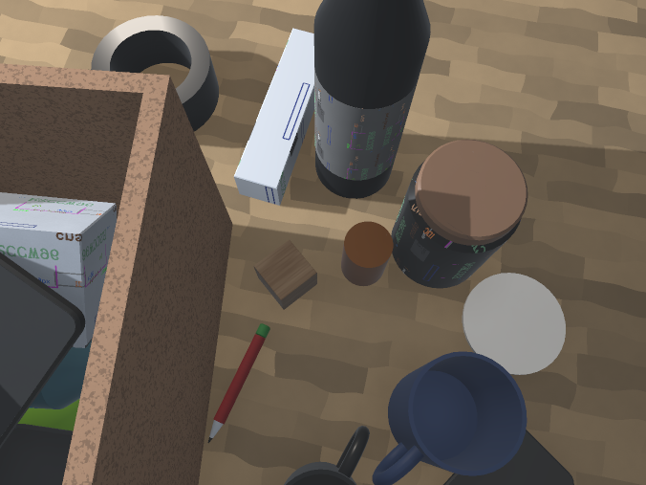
**Question:** The mug located at [454, 418] and the cylinder located at [366, 253]: distance? Give it in cm. Tell me briefly.
**Answer:** Around 15.9 cm, point to point.

**Question:** I want to know how far the cube located at [286, 274] is from the camera. Give it in cm. Tell me briefly.
**Answer:** Roughly 43.8 cm.

**Question:** From where this photo was taken, how far away is the pen located at [239, 379]? Give it in cm. Tell me briefly.
**Answer:** Estimated at 43.6 cm.

